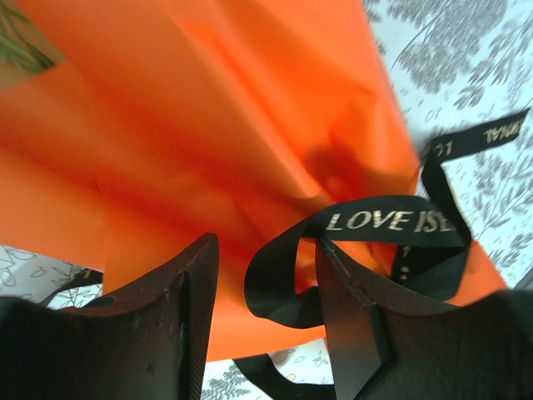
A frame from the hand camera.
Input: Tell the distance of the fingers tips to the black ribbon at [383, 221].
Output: approx. 53 mm
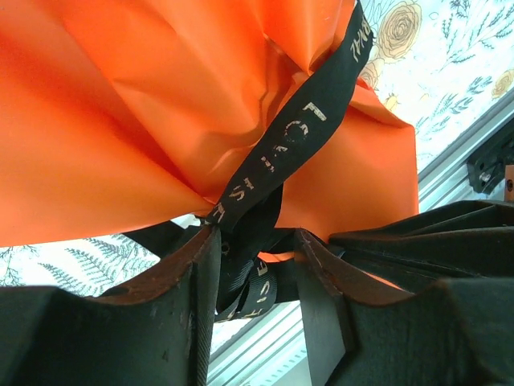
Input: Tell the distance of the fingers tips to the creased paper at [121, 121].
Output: approx. 77 mm
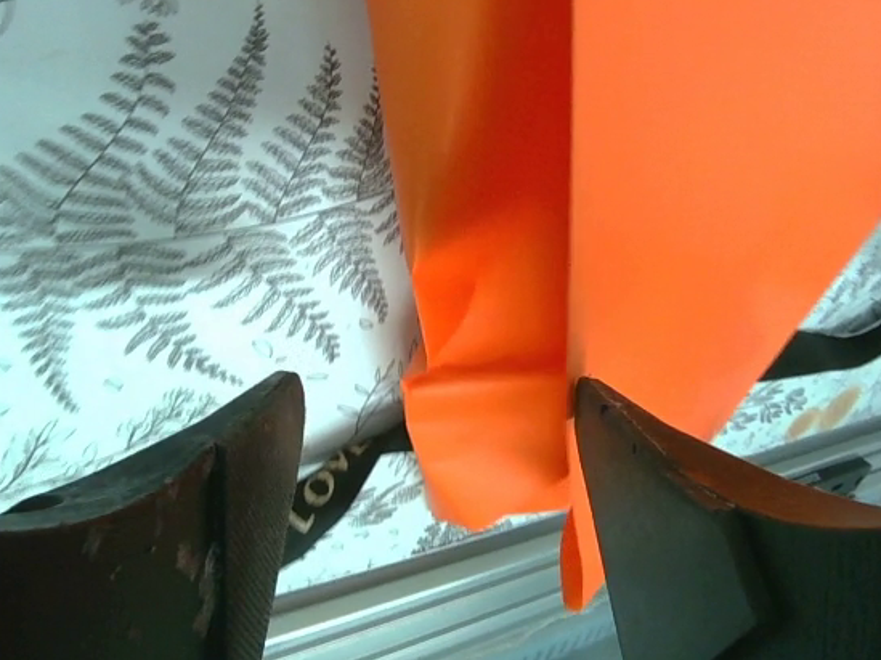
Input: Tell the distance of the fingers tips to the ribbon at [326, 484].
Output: approx. 85 mm
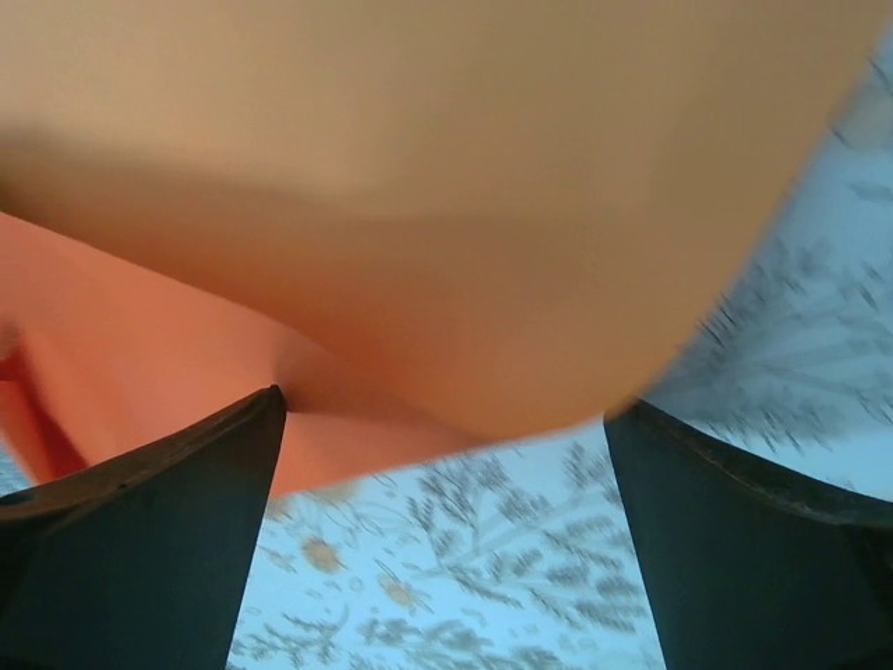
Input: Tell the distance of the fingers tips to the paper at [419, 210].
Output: approx. 52 mm
